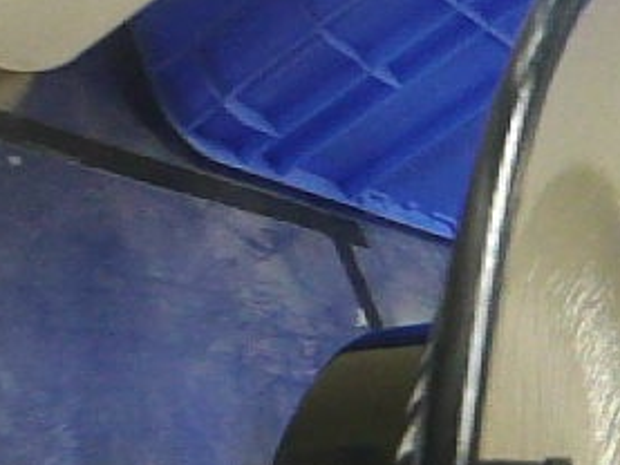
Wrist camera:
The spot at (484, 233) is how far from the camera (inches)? 4.0 inches
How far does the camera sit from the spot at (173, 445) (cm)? 38.9 centimetres
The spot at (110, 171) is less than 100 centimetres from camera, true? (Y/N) Y
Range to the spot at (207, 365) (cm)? 43.1 centimetres
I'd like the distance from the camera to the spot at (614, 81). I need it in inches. 7.2 inches
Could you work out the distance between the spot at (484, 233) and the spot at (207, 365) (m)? 0.339 metres
